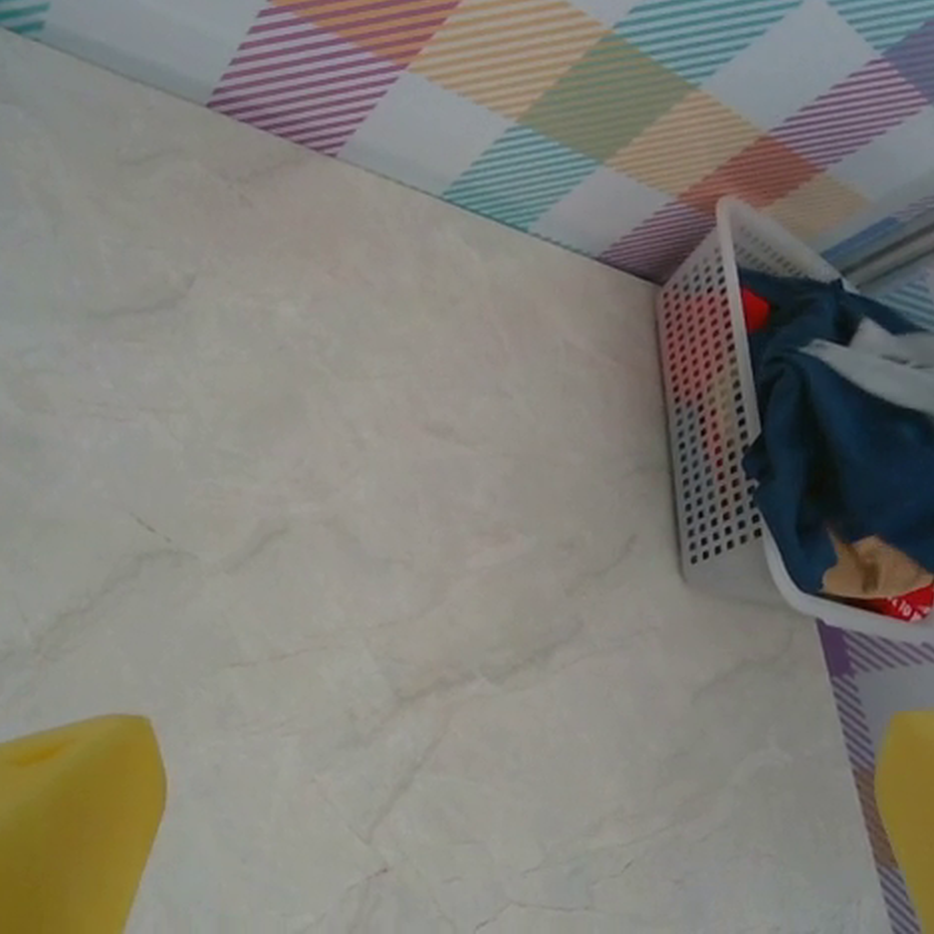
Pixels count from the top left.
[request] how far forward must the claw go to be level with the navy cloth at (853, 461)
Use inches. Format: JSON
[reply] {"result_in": 14.1}
